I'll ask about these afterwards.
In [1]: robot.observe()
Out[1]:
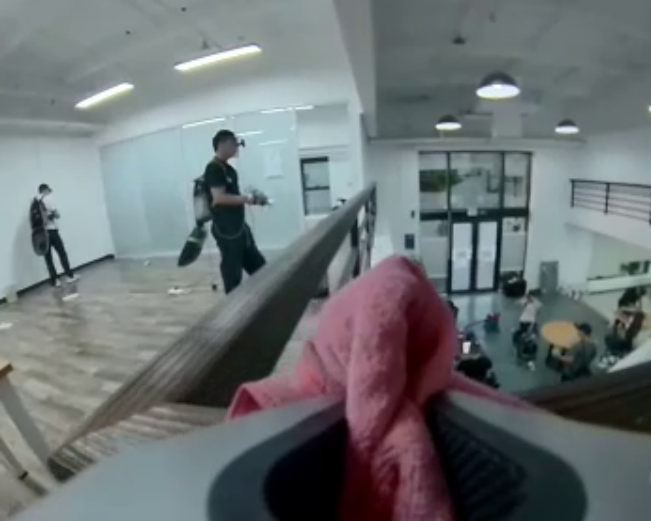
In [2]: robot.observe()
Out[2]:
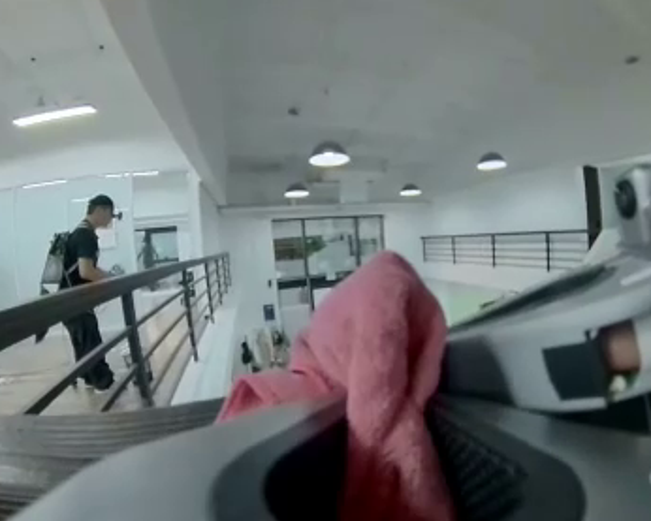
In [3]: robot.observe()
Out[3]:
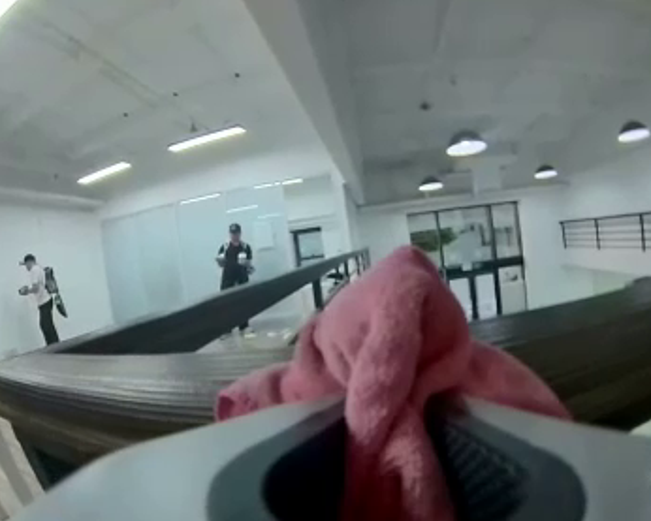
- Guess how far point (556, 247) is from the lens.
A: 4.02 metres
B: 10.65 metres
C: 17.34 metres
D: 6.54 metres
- D
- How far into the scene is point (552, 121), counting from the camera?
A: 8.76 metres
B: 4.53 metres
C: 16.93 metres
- B
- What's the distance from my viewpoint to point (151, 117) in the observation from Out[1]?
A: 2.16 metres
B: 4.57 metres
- B
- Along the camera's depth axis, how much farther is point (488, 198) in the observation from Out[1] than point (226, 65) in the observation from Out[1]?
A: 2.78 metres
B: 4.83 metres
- A
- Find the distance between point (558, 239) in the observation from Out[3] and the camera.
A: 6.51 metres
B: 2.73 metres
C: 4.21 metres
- A
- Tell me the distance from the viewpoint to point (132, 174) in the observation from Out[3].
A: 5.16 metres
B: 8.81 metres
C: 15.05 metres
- A
